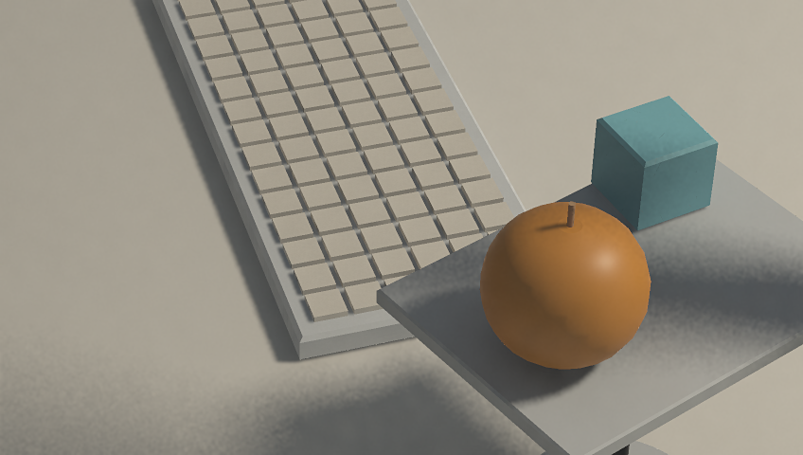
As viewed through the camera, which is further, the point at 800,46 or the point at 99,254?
the point at 800,46

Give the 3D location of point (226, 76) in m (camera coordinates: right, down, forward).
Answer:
(-0.089, -0.077, 1.205)

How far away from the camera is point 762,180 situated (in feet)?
3.854

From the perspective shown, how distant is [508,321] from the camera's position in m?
0.852

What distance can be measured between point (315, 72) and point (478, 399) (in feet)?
0.773

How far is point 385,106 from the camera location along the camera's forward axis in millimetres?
1187

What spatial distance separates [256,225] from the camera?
1.119 metres

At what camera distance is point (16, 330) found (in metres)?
1.079

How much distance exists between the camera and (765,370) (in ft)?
3.507

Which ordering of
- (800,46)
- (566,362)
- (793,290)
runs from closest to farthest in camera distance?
(566,362) < (793,290) < (800,46)

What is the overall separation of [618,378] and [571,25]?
433 mm

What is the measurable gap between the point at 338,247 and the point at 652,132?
0.218m

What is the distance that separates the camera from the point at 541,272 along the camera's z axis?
2.762 ft

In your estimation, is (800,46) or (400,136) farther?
(800,46)

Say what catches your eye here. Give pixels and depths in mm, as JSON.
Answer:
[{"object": "block", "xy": [653, 162], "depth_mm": 920}]

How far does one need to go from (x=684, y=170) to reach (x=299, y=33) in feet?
1.164

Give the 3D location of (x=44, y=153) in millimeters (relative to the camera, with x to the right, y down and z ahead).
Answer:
(-179, -37, 1180)

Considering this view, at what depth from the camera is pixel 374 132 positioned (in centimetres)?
117.1
